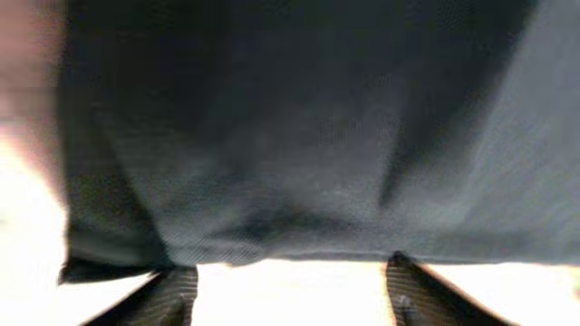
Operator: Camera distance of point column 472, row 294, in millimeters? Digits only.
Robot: 205
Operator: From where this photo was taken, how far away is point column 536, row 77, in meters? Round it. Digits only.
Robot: 0.09
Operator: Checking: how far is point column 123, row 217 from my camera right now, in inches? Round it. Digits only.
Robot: 3
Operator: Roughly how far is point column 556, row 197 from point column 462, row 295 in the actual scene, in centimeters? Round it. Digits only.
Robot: 12
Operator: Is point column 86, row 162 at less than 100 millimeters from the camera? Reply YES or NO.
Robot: YES
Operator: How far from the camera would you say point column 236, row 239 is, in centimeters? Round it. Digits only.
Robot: 8
